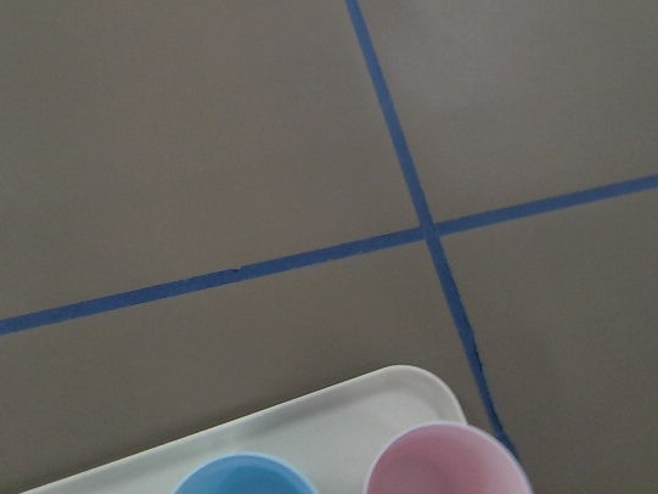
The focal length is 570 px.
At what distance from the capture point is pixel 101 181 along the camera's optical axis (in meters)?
0.388

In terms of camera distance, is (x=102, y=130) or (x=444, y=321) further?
(x=102, y=130)

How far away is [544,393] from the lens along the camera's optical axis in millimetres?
354

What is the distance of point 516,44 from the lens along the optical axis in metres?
0.447

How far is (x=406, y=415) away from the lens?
344mm

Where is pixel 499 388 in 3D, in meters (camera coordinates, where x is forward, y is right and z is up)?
(0.354, 0.106, -0.088)

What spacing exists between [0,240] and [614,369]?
40.7 cm

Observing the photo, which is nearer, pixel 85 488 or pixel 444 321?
pixel 85 488

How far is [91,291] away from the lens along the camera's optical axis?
362 millimetres

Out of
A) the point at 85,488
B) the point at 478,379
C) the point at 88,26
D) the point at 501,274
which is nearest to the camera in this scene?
the point at 85,488

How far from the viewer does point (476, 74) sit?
435 mm

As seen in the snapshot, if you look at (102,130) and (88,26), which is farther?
(88,26)

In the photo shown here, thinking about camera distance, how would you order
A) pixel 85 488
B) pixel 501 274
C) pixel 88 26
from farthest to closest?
pixel 88 26, pixel 501 274, pixel 85 488

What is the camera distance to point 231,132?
0.407m

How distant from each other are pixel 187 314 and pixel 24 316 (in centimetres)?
10.2

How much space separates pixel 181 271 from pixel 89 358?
0.077 meters

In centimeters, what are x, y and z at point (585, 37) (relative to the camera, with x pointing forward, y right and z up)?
(45.3, 20.5, 16.8)

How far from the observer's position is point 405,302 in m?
0.370

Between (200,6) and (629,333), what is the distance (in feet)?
1.290

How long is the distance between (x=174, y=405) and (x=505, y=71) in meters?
0.340

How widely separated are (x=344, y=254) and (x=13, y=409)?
223 millimetres

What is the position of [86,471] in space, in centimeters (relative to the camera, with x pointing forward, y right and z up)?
(31.6, -13.6, -12.6)

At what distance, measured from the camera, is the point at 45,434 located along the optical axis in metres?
0.331
